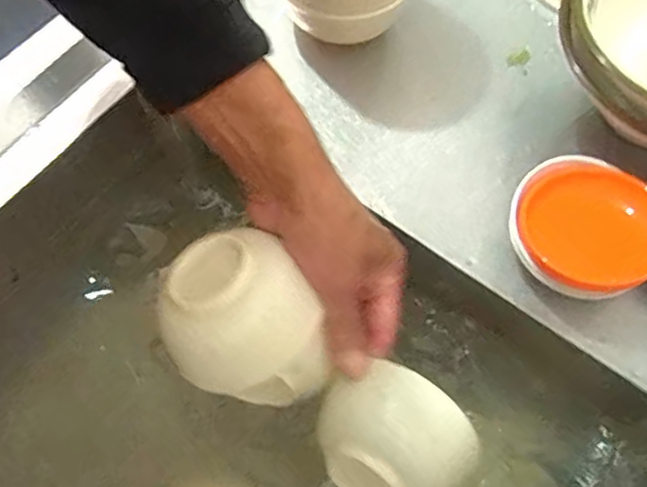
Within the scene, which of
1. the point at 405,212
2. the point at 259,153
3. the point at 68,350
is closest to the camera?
the point at 259,153

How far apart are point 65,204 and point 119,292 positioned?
86mm

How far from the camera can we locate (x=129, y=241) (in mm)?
559

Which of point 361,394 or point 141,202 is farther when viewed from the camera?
point 141,202

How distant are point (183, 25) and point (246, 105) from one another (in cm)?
5.9

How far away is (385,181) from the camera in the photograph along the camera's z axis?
47.1cm

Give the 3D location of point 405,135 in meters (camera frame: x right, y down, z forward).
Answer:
(0.063, -0.082, 0.491)

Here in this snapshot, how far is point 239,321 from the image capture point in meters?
0.39

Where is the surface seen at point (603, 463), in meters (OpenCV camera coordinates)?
(0.197, 0.155, 0.450)

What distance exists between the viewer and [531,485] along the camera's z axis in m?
0.46

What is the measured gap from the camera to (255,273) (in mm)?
395

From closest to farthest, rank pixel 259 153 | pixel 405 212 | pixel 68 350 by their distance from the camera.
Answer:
pixel 259 153, pixel 405 212, pixel 68 350

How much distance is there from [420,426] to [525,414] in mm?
123

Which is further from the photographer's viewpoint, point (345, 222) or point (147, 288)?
point (147, 288)

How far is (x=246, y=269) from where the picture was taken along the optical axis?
1.300 feet

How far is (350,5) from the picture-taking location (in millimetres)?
450

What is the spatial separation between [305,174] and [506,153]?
0.587 feet

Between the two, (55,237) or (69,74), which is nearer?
(69,74)

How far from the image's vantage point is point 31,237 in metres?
0.54

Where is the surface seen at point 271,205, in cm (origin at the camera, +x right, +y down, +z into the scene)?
(-3.2, -2.3, 40.0)

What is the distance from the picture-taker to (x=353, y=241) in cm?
39.8

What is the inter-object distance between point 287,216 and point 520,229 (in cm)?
15.2

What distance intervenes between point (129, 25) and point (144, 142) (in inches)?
7.36
